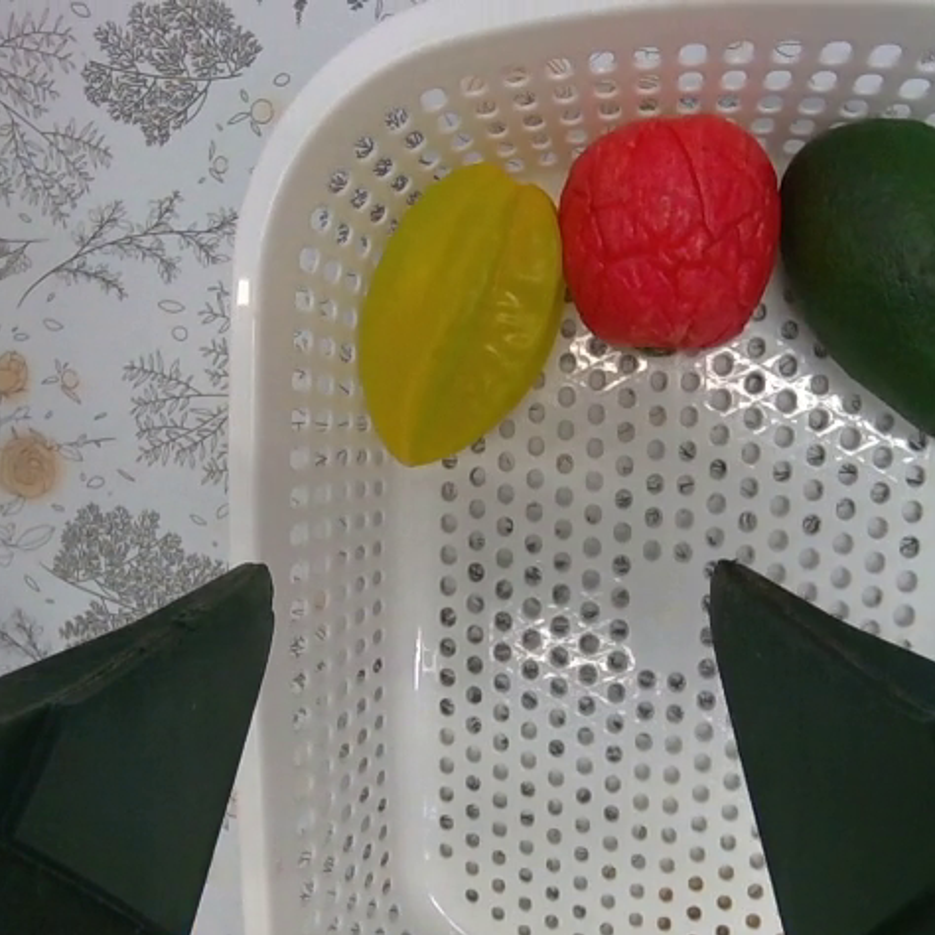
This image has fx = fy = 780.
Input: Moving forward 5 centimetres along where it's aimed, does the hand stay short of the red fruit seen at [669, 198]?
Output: yes
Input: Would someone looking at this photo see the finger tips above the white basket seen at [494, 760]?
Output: yes
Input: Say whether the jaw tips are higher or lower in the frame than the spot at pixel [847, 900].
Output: higher
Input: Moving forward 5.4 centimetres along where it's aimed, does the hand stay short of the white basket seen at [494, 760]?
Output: no
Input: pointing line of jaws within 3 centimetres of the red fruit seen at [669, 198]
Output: no
